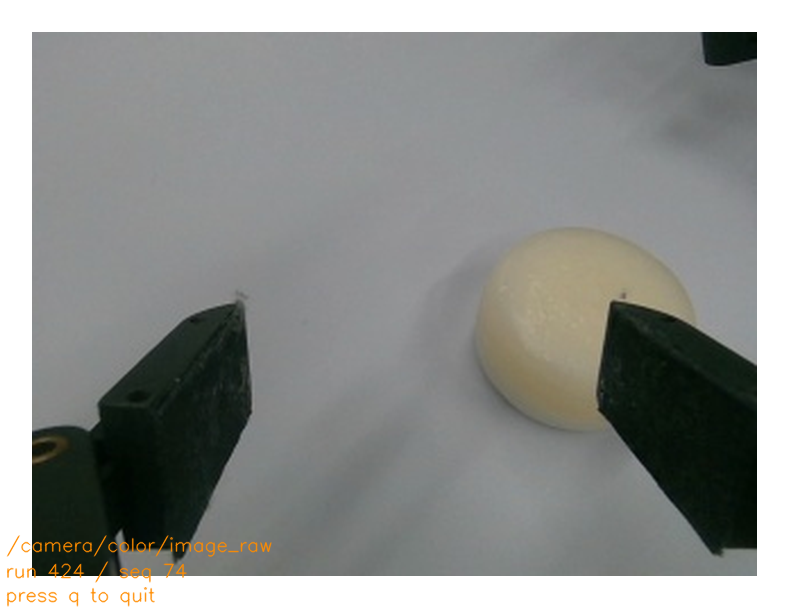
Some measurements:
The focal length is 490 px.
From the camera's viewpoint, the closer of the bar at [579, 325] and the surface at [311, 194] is the bar at [579, 325].
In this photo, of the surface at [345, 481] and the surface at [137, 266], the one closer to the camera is the surface at [345, 481].
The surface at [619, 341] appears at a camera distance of 9.4 cm.
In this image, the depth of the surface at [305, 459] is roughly 15.5 cm.
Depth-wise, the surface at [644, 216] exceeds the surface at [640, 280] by 6.5 cm.
